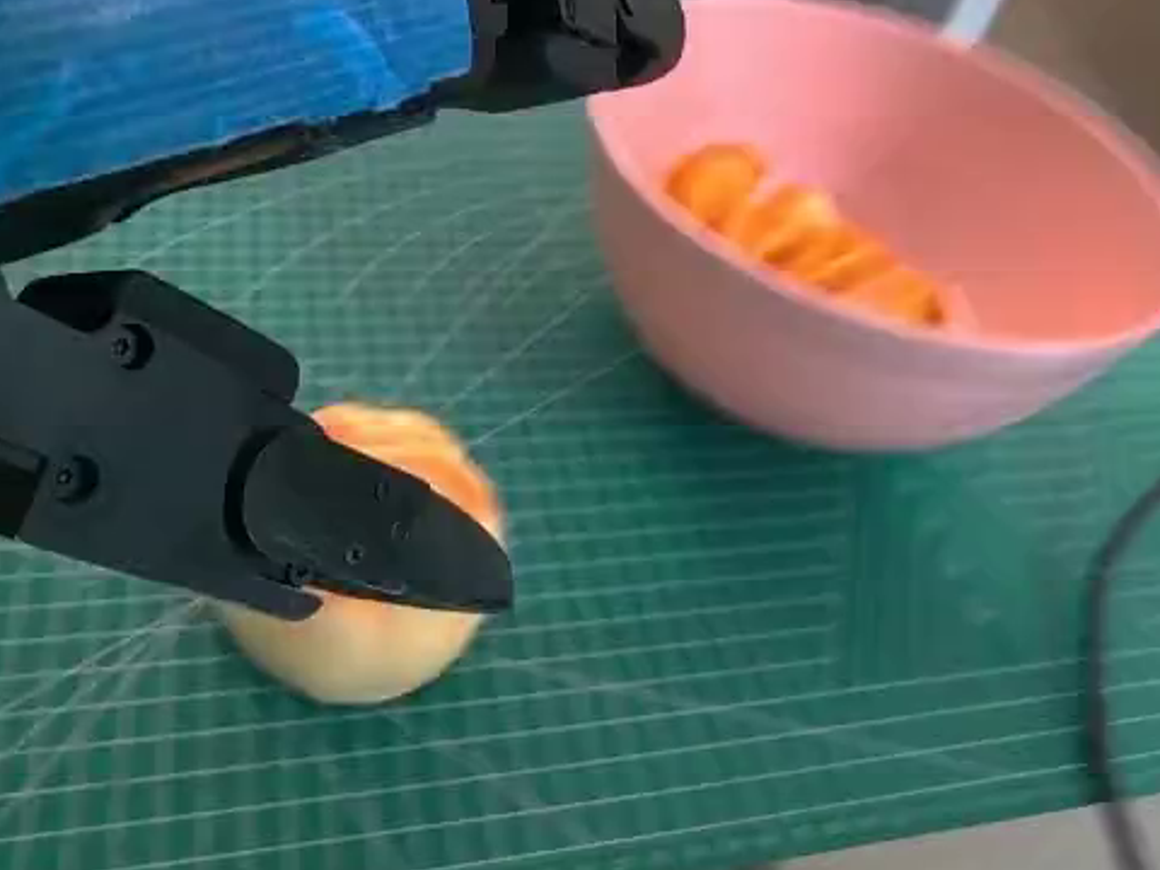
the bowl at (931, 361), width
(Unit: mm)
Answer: Approx. 150 mm.
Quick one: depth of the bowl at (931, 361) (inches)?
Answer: Approx. 8.9 in.
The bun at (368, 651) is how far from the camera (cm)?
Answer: Approx. 20.5 cm.
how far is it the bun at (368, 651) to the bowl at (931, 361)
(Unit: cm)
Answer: Approx. 14.7 cm.
